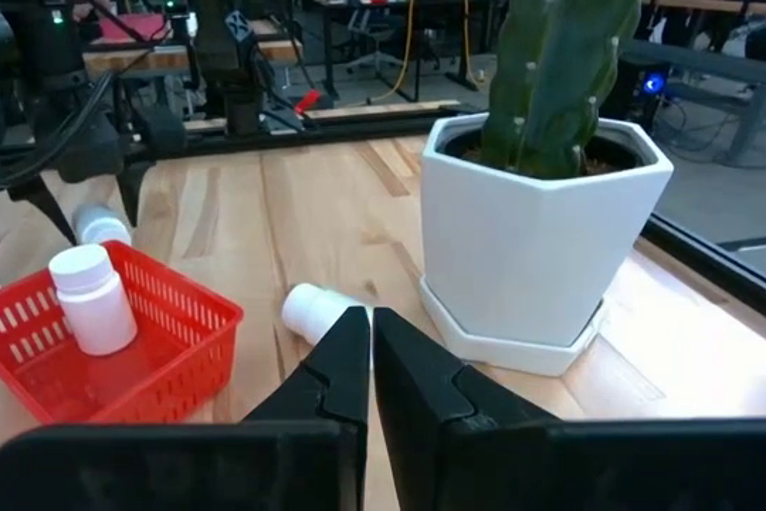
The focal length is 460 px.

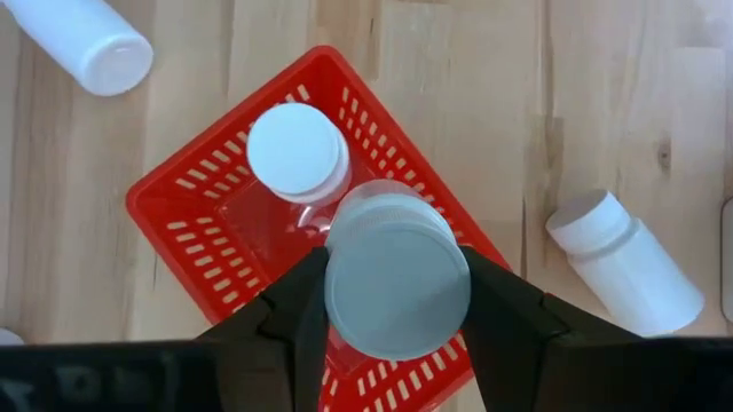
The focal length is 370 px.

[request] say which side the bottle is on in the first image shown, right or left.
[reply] left
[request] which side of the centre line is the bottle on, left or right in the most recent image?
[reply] right
